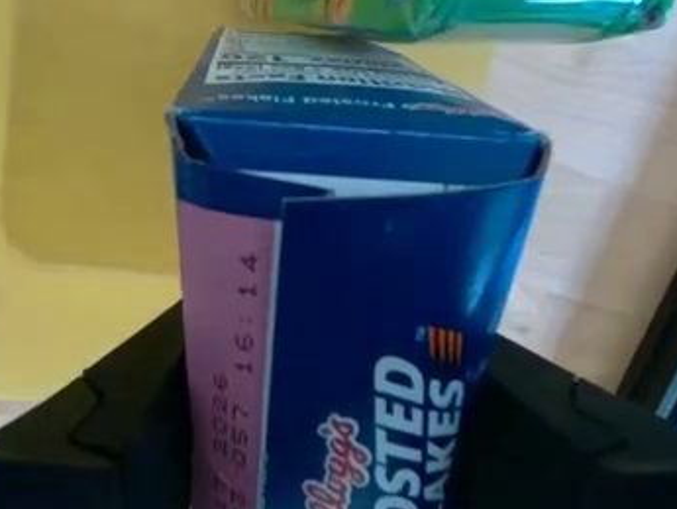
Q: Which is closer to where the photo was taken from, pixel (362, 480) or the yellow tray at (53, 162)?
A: pixel (362, 480)
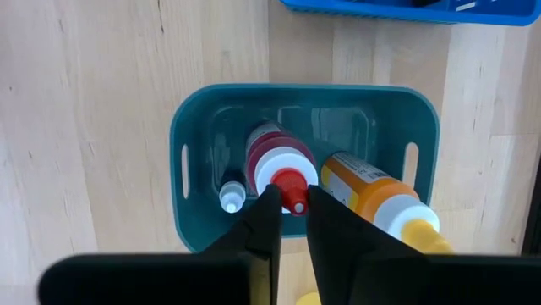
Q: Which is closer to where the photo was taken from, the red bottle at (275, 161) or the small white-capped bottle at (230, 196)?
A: the red bottle
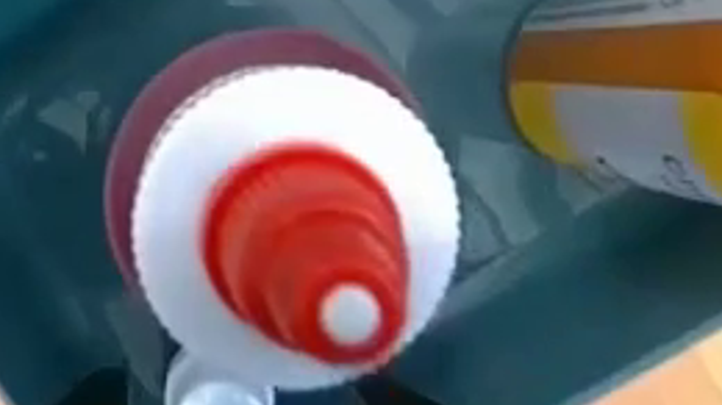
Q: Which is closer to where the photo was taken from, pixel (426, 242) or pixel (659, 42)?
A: pixel (426, 242)
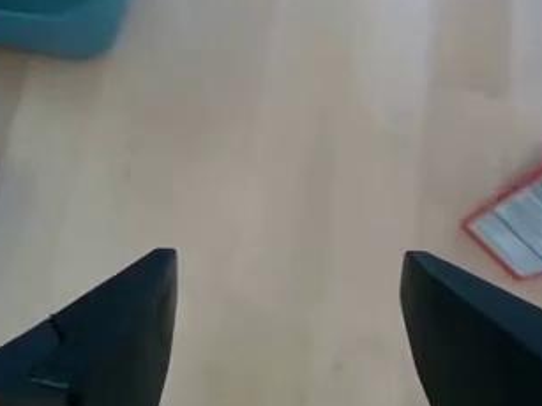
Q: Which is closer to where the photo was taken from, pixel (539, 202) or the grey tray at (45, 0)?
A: pixel (539, 202)
